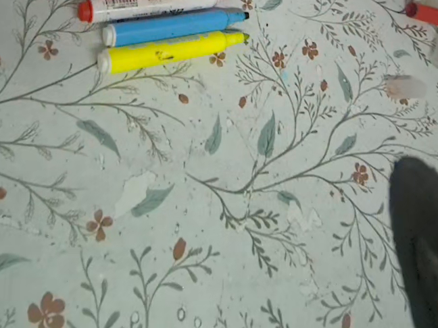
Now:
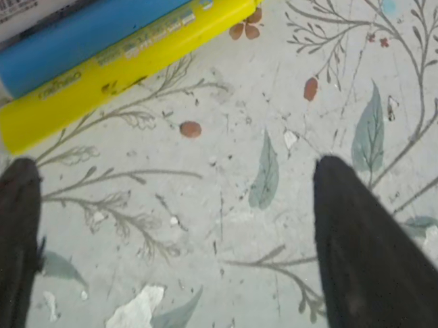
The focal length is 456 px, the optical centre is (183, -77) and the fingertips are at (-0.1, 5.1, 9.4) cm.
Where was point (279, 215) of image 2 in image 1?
[217, 161]
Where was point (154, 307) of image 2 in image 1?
[149, 184]
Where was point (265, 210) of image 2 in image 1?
[211, 155]
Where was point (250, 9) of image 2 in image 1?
[222, 48]
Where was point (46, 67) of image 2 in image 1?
[133, 37]
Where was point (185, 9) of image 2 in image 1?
[195, 36]
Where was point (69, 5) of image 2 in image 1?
[149, 14]
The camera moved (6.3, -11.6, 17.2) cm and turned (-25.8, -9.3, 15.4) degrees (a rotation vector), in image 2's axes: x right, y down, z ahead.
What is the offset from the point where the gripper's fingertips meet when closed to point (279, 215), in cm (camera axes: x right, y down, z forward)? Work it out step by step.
Match in image 1: (217, 161)
Lens distortion: small
With the camera's turn undone = (217, 161) rotated by (25.8, 9.3, -15.4) degrees = (317, -83)
Parallax in y = -83 − 215 = -298 px
Pixels from centre = -83 − (-77) = -6 px
Depth = (focal length × move down − pixels from centre × move ahead) ÷ parallax = (456 × (-11.6) − (-6) × 17.2) ÷ (-298) = (-5289.6 − (-103.2)) ÷ (-298) = -5186.4 ÷ (-298) = 17.4 cm
Right of the camera ≈ 3.7 cm
Down from the camera ≈ 10.5 cm
From the fingertips = (right, down, depth) − fingertips = (3.7, 10.5, 17.4) − (-0.1, 5.1, 9.4) = (3.8, 5.4, 8.0) cm
Between the fingers? no
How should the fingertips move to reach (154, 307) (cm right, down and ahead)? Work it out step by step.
Match in image 1: (149, 184)
Lens distortion: small
With the camera's turn undone = (149, 184) rotated by (25.8, 9.3, -15.4) degrees = (260, -52)
Parallax in y = -52 − 307 = -359 px
Pixels from centre = -52 − (-77) = 25 px
Depth = (focal length × move down − pixels from centre × move ahead) ÷ parallax = (456 × (-11.6) − 25 × 17.2) ÷ (-359) = (-5289.6 − 430) ÷ (-359) = -5719.6 ÷ (-359) = 15.9 cm
Right of the camera ≈ -1.0 cm
Down from the camera ≈ 12.6 cm
From the fingertips = (right, down, depth) − fingertips = (-1.0, 12.6, 15.9) − (-0.1, 5.1, 9.4) = (-0.9, 7.5, 6.5) cm
Between the fingers? no
